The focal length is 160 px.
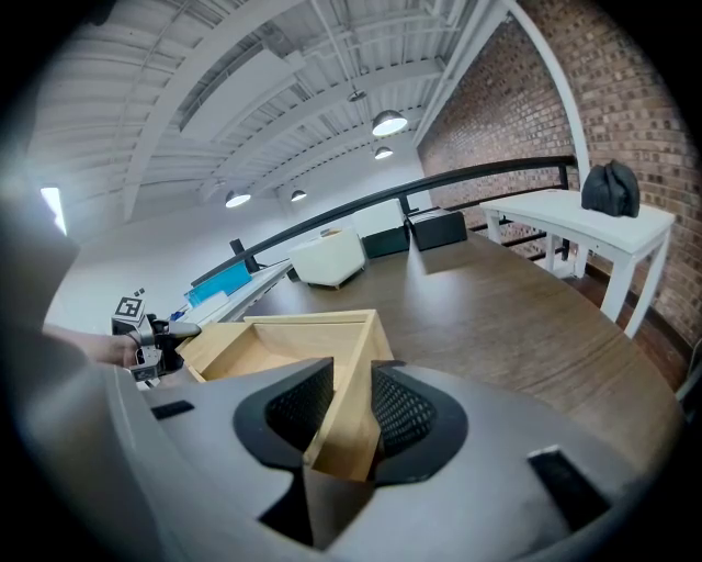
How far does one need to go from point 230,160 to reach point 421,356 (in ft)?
14.74

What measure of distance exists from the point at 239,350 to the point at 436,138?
5.28 meters

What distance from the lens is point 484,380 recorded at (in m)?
0.12

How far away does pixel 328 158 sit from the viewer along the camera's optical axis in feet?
17.11

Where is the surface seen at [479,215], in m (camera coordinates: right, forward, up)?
(2.625, 2.783, 1.298)

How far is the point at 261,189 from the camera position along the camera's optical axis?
4773 millimetres

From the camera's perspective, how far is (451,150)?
2.79 metres

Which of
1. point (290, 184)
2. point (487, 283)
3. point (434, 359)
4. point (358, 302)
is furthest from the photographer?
point (290, 184)

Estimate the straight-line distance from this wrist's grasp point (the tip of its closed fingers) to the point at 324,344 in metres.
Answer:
0.11

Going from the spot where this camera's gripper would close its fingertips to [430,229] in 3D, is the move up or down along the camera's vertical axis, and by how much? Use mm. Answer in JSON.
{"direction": "up", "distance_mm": 193}

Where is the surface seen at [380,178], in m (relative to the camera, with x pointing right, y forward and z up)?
(1.031, 5.515, 3.707)

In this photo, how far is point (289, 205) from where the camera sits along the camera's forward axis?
638.9 cm

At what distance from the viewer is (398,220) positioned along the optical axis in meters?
0.48

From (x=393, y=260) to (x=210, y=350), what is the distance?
1.606 ft

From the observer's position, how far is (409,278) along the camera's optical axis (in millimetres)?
355

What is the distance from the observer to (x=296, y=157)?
4194mm

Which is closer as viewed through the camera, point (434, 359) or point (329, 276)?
point (434, 359)

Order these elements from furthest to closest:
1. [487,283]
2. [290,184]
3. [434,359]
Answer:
[290,184]
[487,283]
[434,359]

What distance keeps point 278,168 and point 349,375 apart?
6.04 m

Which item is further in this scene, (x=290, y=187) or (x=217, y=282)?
(x=290, y=187)

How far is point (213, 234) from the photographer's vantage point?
145.42 inches

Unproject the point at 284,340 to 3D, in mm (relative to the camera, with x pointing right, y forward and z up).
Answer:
(-104, 236, -96)

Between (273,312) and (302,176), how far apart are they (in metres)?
6.99

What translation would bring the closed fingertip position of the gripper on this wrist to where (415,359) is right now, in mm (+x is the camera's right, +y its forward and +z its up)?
(81, 70, -42)

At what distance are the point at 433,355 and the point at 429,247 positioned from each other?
0.37 meters

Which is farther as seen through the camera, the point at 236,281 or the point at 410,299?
the point at 236,281

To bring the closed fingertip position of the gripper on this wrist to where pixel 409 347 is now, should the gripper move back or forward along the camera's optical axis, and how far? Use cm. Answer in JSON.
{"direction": "forward", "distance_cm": 8.9}
